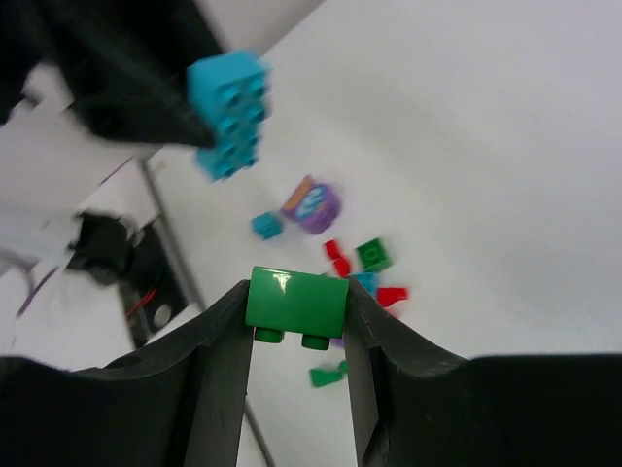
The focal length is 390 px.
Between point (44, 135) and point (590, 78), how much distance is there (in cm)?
82.7

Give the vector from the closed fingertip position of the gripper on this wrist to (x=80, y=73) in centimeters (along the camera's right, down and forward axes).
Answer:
(-11.5, -10.3, 4.7)

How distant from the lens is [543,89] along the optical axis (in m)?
0.451

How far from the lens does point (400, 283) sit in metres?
0.435

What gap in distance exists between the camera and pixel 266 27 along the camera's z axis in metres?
0.734

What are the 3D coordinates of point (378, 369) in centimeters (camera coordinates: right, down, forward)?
(1.2, 2.4, 6.9)

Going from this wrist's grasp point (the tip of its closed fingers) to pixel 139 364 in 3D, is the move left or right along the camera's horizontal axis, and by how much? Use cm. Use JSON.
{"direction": "left", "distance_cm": 2.7}

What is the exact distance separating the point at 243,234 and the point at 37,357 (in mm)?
455

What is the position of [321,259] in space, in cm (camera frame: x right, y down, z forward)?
(1.1, 2.9, 49.3)

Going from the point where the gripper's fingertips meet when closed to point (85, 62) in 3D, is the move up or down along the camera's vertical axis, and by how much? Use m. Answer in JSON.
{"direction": "up", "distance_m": 0.109}

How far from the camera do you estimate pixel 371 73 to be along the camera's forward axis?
1.921 ft

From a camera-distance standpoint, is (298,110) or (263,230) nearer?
(263,230)

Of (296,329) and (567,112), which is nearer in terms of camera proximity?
(296,329)

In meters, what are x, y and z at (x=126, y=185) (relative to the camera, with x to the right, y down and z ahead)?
(-0.364, -0.100, 0.747)

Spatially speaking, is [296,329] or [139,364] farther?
[296,329]

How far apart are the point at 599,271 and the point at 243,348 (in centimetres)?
37.3

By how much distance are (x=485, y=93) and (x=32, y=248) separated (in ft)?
1.940

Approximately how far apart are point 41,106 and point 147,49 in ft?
1.820

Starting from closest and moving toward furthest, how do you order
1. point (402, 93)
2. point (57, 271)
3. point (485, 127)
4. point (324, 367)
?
point (324, 367), point (485, 127), point (402, 93), point (57, 271)

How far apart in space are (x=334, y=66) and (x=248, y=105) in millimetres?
491

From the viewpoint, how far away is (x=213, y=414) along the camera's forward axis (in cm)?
8.2

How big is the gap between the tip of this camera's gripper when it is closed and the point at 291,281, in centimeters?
2.4

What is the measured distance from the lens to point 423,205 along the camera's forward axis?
460 mm

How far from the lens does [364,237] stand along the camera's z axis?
0.478 metres

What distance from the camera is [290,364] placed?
45.5 cm

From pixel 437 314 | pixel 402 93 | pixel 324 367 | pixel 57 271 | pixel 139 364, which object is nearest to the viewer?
pixel 139 364

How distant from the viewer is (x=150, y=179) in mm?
733
